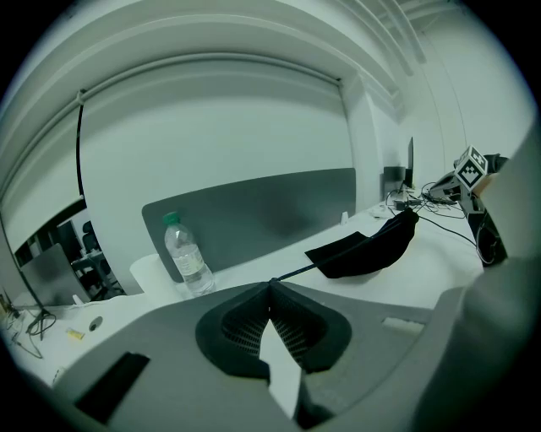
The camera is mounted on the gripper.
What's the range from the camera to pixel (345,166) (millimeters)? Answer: Approximately 881 millimetres.
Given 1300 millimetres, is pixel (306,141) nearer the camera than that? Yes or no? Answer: Yes
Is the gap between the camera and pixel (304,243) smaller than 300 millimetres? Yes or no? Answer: No
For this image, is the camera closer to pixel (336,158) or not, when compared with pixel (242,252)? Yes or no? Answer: No
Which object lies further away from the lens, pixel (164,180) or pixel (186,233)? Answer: That's pixel (164,180).
